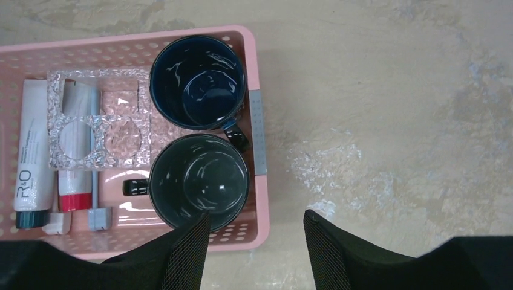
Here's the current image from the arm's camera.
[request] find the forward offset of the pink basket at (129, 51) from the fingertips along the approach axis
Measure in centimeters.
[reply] Approx. 18.5 centimeters.
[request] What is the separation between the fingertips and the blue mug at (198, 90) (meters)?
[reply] Close to 0.207 meters.
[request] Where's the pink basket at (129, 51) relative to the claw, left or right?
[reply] Left, as far as I can tell.
